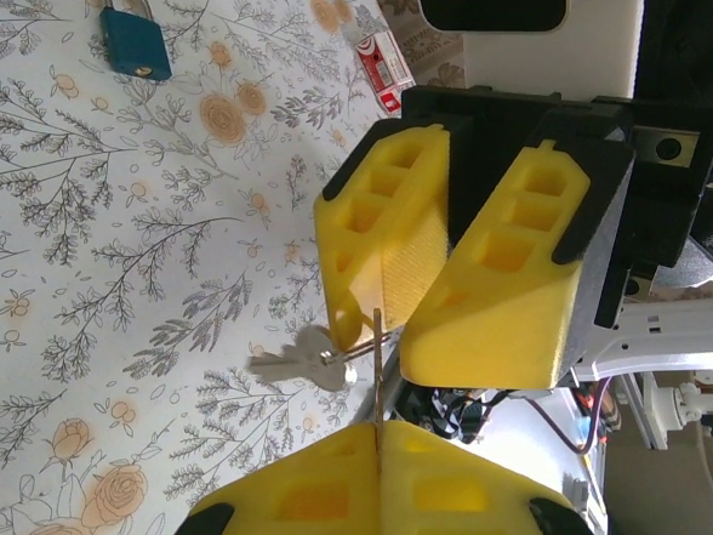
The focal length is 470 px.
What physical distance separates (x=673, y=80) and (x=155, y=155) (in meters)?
0.284

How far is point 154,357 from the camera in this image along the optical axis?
280mm

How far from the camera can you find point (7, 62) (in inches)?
10.09

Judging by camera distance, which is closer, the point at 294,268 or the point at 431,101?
the point at 431,101

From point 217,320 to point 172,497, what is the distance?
0.356 ft

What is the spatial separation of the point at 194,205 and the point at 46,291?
0.108m

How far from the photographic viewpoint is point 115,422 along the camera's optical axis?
10.06 inches

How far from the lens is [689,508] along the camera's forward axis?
1.524 metres

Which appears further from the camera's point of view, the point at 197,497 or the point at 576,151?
the point at 197,497

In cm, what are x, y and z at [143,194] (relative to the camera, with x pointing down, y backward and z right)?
(-4.5, -29.9, -13.3)

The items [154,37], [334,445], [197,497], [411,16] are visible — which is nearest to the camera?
[334,445]

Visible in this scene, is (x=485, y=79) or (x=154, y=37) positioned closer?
(x=485, y=79)

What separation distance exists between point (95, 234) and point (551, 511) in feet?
0.909

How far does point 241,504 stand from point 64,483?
0.732 ft

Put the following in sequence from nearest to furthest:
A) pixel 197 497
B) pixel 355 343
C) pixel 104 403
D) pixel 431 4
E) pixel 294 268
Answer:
pixel 355 343 → pixel 431 4 → pixel 104 403 → pixel 197 497 → pixel 294 268

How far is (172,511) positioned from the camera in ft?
0.878

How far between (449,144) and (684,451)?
1.901 metres

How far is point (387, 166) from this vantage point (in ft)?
0.423

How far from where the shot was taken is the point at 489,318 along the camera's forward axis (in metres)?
0.093

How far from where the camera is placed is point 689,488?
152.8 cm

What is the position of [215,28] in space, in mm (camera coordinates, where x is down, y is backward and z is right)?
(-188, -375, -111)

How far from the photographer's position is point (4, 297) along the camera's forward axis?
9.09 inches

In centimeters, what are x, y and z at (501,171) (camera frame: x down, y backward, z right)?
(-2.9, -14.4, 4.5)
